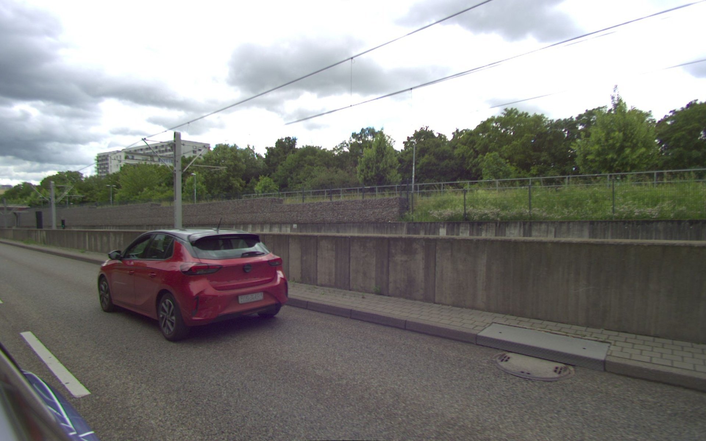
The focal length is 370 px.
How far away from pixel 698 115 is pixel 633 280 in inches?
1516

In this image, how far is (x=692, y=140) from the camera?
2911 cm

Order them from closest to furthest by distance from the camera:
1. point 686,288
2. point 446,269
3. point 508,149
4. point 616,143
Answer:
point 686,288
point 446,269
point 616,143
point 508,149

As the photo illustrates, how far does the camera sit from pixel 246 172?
60.9m

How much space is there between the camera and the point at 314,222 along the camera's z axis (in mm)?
21078

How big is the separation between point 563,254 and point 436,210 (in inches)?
456

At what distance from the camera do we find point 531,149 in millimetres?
41921

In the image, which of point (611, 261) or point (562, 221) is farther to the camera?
point (562, 221)

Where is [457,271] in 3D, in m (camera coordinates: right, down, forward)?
(1.66, 0.77, 5.53)

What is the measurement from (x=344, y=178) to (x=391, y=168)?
20243 millimetres

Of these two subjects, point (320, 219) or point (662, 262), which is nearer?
point (662, 262)

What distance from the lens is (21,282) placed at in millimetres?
9752

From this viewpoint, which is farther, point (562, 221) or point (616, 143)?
point (616, 143)

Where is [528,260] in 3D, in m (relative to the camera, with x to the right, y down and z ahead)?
(2.40, 0.53, 4.86)

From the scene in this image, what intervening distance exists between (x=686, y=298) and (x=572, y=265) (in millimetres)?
1069

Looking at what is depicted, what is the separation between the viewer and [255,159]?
63.1m

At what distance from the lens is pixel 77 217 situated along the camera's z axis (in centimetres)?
5485

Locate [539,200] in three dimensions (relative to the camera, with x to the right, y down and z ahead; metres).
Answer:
(7.66, -0.72, 14.62)

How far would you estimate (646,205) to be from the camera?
11596mm

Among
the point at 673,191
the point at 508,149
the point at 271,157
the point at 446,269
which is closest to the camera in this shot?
the point at 446,269

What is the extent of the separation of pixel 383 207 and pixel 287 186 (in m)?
44.1

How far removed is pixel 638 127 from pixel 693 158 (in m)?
17.6

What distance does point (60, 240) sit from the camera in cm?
2224
